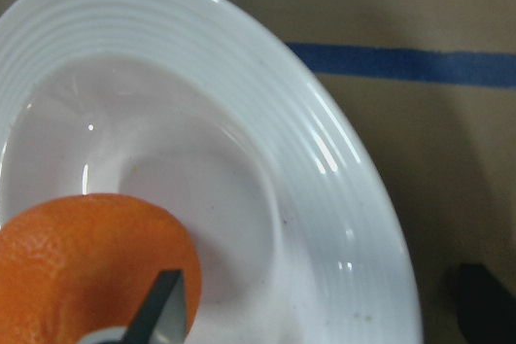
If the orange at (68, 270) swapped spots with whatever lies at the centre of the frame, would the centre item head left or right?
left

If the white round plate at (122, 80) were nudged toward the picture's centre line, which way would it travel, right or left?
right

